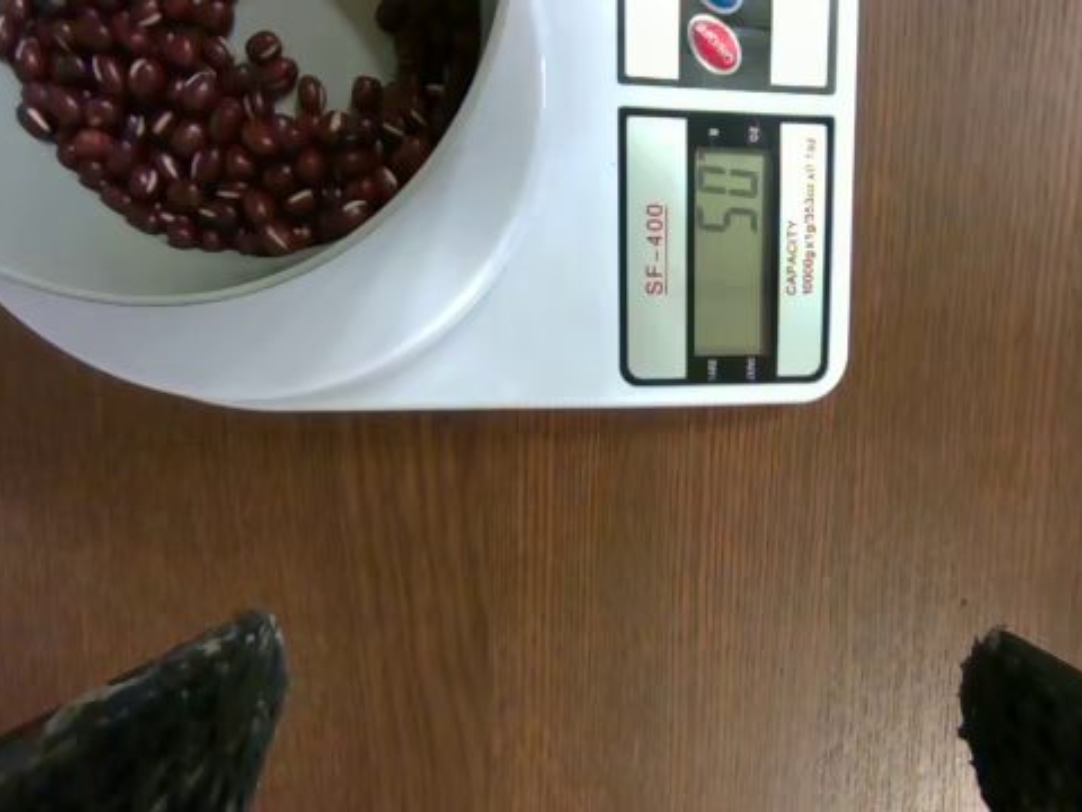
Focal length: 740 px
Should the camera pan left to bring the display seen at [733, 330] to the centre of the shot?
No

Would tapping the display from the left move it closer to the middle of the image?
No

